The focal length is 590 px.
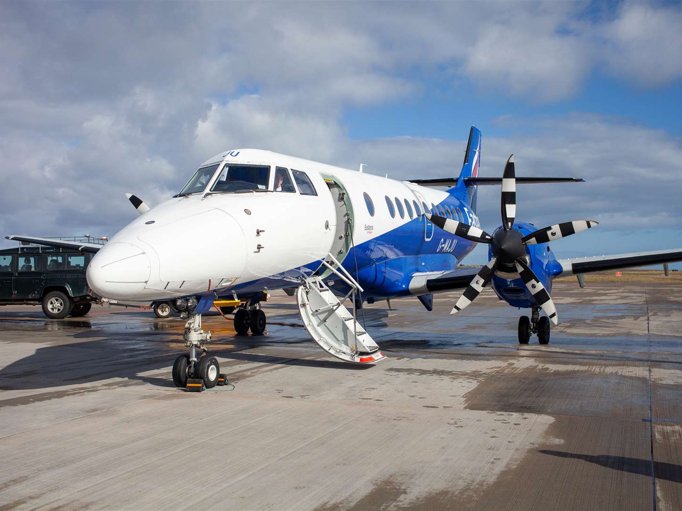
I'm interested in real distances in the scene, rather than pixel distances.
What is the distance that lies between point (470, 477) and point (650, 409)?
11.5 feet

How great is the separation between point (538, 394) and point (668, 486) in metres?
3.38

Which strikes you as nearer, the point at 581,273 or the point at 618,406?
the point at 618,406

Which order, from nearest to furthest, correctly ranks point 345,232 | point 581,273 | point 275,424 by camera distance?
point 275,424 < point 345,232 < point 581,273

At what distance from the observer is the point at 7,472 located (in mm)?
4995

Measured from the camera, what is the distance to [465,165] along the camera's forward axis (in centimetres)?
2140

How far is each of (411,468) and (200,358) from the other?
4288 mm

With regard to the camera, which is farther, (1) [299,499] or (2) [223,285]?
(2) [223,285]

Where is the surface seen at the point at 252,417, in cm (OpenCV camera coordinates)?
(-102, 186, 680)

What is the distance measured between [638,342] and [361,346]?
735 centimetres

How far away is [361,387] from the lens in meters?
8.43

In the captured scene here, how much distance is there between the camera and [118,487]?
183 inches

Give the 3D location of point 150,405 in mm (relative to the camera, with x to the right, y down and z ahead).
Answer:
(-2370, 1875, 7393)

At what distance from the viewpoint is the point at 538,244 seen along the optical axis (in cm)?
1215

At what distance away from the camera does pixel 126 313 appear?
2279 centimetres

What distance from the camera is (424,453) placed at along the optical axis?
5.43 metres

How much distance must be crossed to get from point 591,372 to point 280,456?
247 inches

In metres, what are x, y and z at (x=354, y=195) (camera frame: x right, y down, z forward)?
(0.26, -1.18, 11.54)

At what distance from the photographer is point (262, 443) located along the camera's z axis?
576cm

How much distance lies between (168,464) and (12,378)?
5538mm

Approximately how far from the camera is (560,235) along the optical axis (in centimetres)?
1129

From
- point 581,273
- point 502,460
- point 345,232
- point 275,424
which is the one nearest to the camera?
point 502,460

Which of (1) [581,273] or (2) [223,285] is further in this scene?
(1) [581,273]
